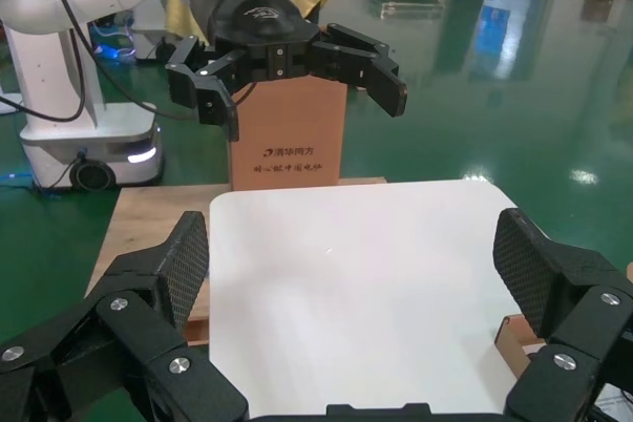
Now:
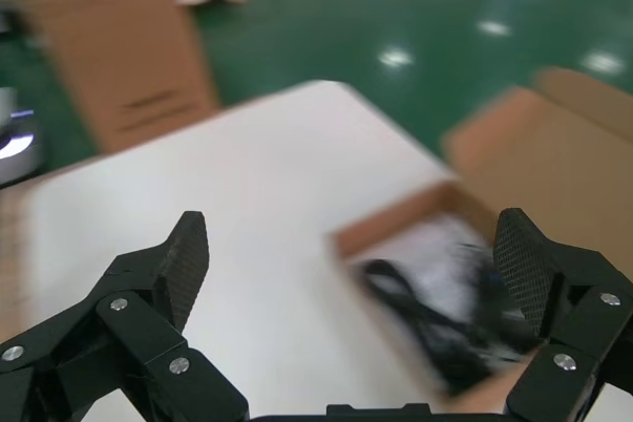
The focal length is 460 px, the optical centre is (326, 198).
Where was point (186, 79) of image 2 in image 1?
[326, 141]
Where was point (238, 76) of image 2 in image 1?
[350, 152]
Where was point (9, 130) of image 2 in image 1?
[150, 137]
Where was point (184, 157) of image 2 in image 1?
[352, 208]
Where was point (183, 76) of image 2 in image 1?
[324, 138]
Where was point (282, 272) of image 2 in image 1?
[444, 336]
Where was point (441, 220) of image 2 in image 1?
hidden
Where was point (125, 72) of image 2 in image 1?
[280, 120]
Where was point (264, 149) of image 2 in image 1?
[427, 223]
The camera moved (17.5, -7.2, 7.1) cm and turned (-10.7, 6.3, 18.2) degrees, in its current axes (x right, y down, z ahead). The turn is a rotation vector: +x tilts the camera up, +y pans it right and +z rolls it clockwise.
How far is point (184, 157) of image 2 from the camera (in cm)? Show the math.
In image 1: (352, 208)
Lens distortion: small
With the camera's turn undone = (352, 208) rotated by (10.7, -6.3, -18.2) degrees = (290, 122)
Disparity in x = 290 − 184 = 106 px
Pixels from centre = 290 − 326 = -36 px
Depth = (focal length × move right − pixels from centre × move ahead) ÷ disparity = (460 × 17.5 − (-36) × 7.1) ÷ 106 = (8050 − (-255.6)) ÷ 106 = 8305.6 ÷ 106 = 78.4 cm
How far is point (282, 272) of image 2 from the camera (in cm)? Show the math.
In image 1: (444, 336)
Lens distortion: small
With the camera's turn undone = (444, 336) rotated by (10.7, -6.3, -18.2) degrees = (411, 212)
Disparity in x = 411 − 282 = 129 px
Pixels from centre = 411 − 326 = 85 px
Depth = (focal length × move right − pixels from centre × move ahead) ÷ disparity = (460 × 17.5 − 85 × 7.1) ÷ 129 = (8050 − 603.5) ÷ 129 = 7446.5 ÷ 129 = 57.7 cm
